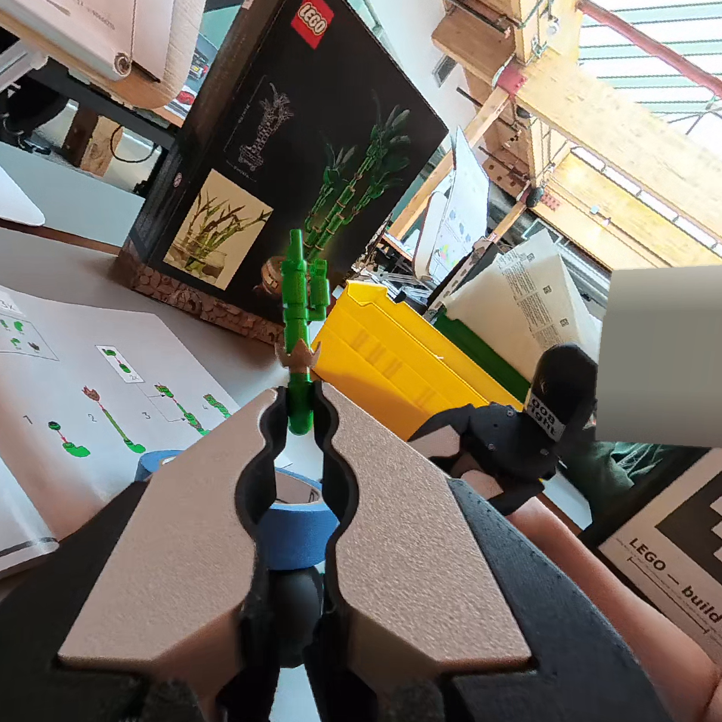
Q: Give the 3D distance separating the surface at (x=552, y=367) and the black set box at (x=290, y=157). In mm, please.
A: 263mm
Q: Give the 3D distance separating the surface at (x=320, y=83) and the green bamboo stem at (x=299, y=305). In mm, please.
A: 318mm
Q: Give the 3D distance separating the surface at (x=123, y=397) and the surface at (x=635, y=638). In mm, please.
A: 436mm
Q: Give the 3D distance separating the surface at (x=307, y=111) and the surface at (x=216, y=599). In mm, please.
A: 409mm
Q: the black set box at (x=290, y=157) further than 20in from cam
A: no
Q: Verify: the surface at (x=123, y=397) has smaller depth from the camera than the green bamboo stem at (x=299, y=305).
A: no
